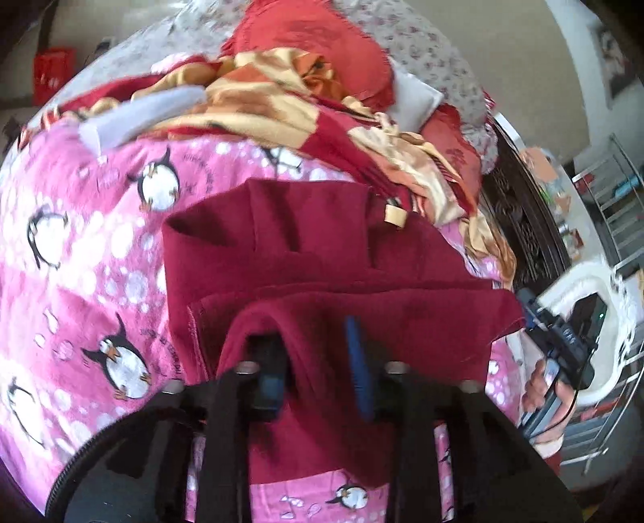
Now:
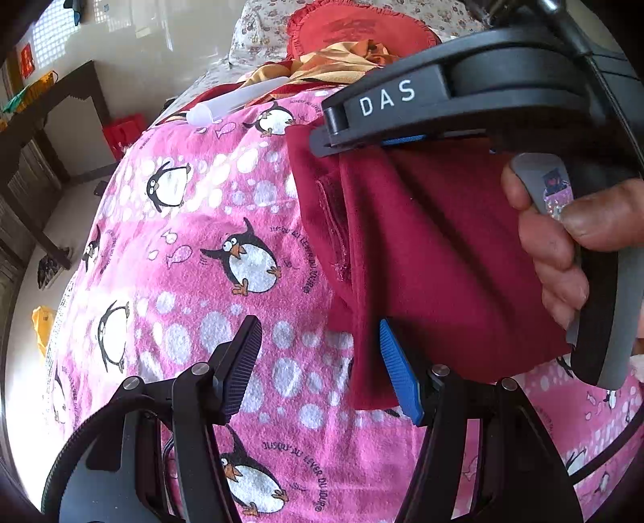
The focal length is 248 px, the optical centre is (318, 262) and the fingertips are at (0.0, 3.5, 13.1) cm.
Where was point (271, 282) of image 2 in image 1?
[144, 389]
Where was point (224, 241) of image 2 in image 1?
[100, 340]
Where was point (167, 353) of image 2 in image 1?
[76, 441]
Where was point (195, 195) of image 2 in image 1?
[71, 260]
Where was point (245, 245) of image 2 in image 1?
[119, 347]
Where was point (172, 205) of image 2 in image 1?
[50, 264]
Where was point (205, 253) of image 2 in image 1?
[86, 353]
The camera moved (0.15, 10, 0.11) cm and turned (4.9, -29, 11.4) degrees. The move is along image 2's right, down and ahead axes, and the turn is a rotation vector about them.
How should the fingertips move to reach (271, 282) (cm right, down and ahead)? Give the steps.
In image 1: (144, 389)
Lens distortion: too large to triangulate
Estimated depth ≈ 14.7 cm
Right of the camera = (x − centre x) × depth ÷ focal length = (271 − 318) × 14.7 ÷ 248 = -2.8 cm
Down from the camera = (y − centre y) × depth ÷ focal length = (282 − 262) × 14.7 ÷ 248 = 1.2 cm
Offset = (right, down, depth) − fingertips = (-2.8, 1.2, 14.7) − (0.0, 3.5, 13.1) = (-2.8, -2.3, 1.6) cm
Between the fingers? no
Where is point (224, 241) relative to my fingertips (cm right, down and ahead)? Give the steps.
In image 1: (100, 340)
Lens distortion: too large to triangulate
Estimated depth ≈ 15.7 cm
Right of the camera ≈ -6.3 cm
Down from the camera ≈ -1.5 cm
Offset = (right, down, depth) − fingertips = (-6.3, -1.5, 15.7) − (0.0, 3.5, 13.1) = (-6.3, -5.0, 2.6) cm
Between the fingers? no
